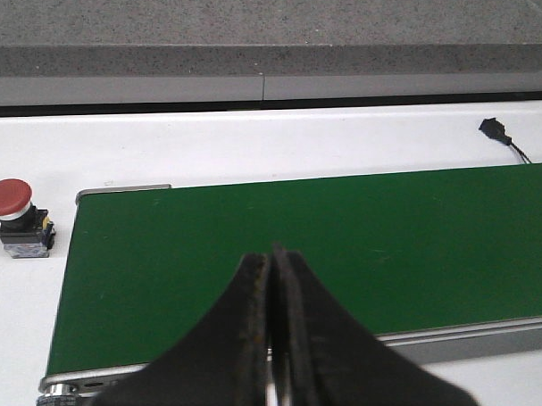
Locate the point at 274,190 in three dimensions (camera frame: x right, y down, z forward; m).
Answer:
(0.003, -0.011, 0.389)

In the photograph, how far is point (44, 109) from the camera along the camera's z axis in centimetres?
54.0

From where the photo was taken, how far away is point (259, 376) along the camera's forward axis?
0.07m

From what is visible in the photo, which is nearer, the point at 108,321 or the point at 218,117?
the point at 108,321

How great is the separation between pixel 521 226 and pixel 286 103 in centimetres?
31.4

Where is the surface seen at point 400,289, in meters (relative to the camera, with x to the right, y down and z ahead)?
(0.097, 0.065, 0.335)

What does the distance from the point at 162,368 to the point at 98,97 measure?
1.747 ft

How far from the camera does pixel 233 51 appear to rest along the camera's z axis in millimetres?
493

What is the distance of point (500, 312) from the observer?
327mm

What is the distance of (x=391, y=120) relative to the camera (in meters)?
0.57

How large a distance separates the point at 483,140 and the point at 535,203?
17.8 centimetres

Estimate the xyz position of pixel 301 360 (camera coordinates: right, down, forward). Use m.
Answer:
(0.005, 0.024, 0.070)

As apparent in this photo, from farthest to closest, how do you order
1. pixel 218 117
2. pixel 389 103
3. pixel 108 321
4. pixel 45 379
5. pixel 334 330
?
pixel 389 103 > pixel 218 117 > pixel 108 321 > pixel 45 379 > pixel 334 330

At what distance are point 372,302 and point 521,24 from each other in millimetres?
449

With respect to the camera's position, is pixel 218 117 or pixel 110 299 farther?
pixel 218 117

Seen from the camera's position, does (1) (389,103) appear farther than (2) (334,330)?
Yes

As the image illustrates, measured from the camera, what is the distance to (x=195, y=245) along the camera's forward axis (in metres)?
0.35

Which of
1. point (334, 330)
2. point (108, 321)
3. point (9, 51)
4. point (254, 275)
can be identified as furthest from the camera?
point (9, 51)

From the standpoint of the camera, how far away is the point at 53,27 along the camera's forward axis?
48.8 cm

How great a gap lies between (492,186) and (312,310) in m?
0.38

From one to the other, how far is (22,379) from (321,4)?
1.696 feet

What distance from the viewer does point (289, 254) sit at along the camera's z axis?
117 millimetres

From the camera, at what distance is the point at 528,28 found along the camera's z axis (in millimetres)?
549
